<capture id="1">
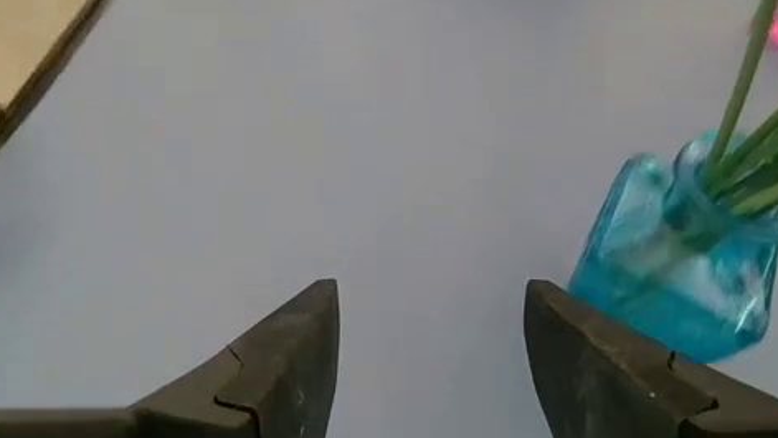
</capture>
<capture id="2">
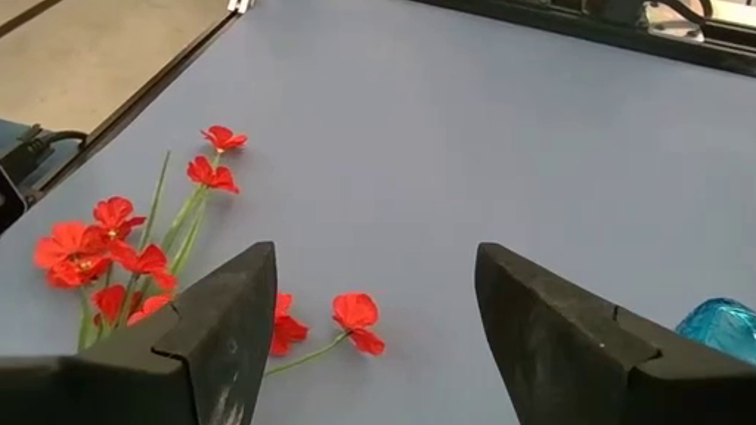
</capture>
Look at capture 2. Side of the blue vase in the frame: right.
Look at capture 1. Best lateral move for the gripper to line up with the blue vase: right.
